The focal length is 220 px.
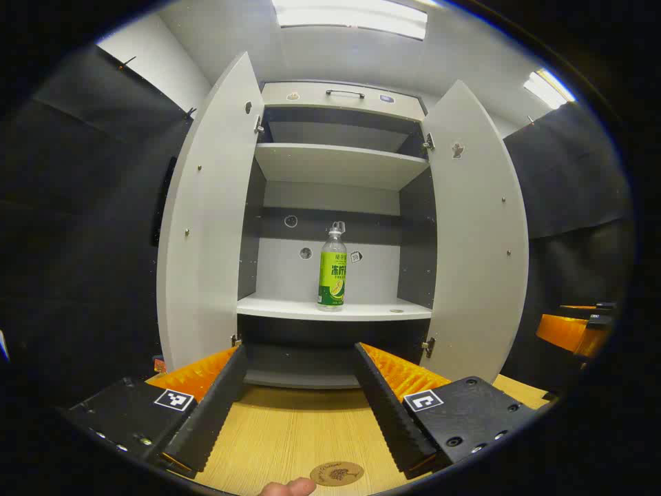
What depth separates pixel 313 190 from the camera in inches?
28.40

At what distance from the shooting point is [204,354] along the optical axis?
22.9 centimetres

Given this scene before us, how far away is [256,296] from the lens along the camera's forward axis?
0.61 meters

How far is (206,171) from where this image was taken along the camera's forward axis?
235 mm

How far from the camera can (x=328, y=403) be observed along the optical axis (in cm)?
49.6

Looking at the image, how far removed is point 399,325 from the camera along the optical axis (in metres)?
0.63

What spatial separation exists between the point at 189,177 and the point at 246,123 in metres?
0.28

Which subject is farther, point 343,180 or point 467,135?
point 343,180

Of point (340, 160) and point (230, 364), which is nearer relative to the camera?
point (230, 364)

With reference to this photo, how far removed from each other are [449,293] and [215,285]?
44.8cm

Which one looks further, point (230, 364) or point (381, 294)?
point (381, 294)

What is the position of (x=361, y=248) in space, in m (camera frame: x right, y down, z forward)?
(0.103, 0.001, 0.730)

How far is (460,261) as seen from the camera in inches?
15.38

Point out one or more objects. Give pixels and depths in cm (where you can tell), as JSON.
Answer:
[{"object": "round cork coaster", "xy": [337, 472]}, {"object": "green label", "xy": [332, 271], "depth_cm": 47.9}, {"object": "wooden table", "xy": [288, 434]}, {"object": "handle", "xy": [344, 92], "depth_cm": 51.3}]

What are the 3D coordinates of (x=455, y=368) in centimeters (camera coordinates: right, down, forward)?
(25.9, 26.5, 32.2)

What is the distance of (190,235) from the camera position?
0.692 ft

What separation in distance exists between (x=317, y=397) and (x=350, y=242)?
581 mm

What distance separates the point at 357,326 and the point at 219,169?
650mm
